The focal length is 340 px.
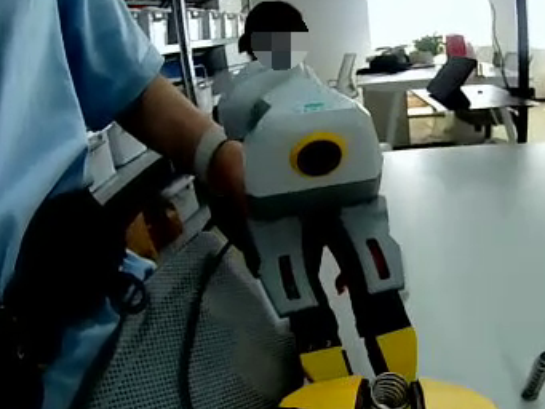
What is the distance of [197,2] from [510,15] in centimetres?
365.8

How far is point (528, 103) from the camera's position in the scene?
0.686 m

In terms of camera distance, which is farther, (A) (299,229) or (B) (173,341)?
(B) (173,341)

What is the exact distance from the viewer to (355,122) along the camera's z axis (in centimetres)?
15.3

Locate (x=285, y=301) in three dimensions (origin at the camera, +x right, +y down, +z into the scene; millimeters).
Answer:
(5, 48, 164)

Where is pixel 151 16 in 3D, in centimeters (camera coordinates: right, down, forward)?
(-81.4, -108.4, 172.3)

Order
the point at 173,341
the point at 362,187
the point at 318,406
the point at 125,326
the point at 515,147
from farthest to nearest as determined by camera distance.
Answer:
1. the point at 515,147
2. the point at 173,341
3. the point at 125,326
4. the point at 362,187
5. the point at 318,406

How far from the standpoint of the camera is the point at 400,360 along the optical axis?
13.8 cm

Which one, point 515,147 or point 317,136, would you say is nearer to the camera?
point 317,136

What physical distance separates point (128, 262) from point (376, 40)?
444.5 centimetres

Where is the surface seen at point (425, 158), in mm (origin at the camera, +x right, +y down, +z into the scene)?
(331, -103, 680)

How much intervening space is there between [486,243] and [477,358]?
0.644 feet

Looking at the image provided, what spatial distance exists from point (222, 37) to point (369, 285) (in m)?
3.179

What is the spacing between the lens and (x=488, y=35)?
320.7cm

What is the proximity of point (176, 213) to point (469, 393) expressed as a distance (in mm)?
1910

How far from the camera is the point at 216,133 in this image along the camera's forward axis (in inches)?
10.77

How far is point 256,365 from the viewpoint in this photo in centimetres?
29.5

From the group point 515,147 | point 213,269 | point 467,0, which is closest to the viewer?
point 213,269

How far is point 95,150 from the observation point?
48.22 inches

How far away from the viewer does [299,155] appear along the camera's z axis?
0.527ft

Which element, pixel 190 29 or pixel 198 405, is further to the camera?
pixel 190 29

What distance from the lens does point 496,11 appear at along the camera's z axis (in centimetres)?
299.5

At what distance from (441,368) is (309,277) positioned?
0.190m
